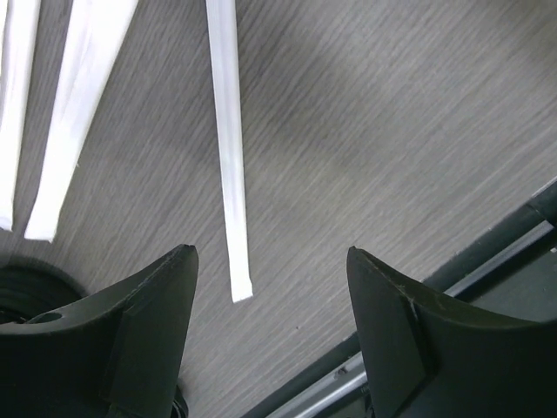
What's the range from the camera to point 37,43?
15.8 centimetres
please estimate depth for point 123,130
17.9 centimetres
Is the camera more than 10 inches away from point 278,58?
no
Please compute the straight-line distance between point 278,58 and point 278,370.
24.0 centimetres
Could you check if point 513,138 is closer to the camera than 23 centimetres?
yes
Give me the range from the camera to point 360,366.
29.3 centimetres
